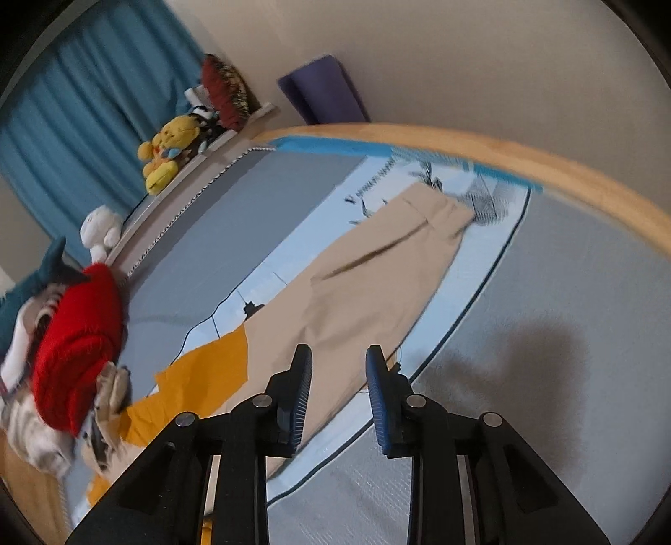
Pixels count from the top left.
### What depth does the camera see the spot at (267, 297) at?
36.3 cm

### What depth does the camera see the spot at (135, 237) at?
84.2 cm

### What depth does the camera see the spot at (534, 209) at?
23.0 cm

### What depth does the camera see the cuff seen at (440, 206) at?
29.7 cm

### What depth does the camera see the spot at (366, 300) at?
27.1 cm

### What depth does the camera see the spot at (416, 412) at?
7.2 cm

